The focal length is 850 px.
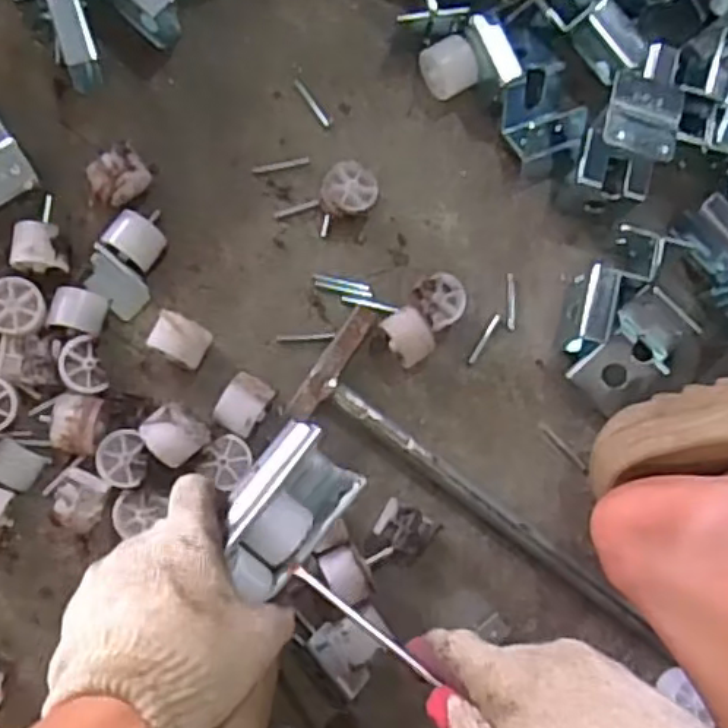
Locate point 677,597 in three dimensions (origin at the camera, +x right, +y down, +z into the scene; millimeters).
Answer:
(170, 127, 462)

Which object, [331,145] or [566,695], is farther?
[331,145]

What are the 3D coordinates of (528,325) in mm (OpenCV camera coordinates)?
(111, -26, 576)

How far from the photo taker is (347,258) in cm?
56.7

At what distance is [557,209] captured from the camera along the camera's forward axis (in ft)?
1.938

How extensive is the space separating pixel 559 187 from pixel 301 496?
0.920ft

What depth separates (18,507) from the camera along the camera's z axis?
20.23 inches

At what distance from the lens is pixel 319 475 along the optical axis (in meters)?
0.488

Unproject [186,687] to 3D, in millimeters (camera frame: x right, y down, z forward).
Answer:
(-76, 139, 361)

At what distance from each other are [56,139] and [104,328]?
128 mm

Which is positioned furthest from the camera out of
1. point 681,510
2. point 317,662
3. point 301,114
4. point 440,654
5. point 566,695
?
point 301,114

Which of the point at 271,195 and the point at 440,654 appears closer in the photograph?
the point at 440,654

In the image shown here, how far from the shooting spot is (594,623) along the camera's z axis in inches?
21.84

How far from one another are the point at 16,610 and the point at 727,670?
0.409m

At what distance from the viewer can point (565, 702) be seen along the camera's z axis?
1.031 feet

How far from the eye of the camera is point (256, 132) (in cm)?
56.8

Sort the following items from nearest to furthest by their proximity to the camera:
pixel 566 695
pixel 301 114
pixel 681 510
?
pixel 566 695 → pixel 681 510 → pixel 301 114

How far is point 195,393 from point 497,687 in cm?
28.7

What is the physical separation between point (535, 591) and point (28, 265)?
383 mm

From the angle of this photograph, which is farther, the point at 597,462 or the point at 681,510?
the point at 597,462

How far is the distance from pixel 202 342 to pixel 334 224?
0.122 m

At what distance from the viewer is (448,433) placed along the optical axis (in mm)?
559

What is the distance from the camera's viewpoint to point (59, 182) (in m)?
0.543
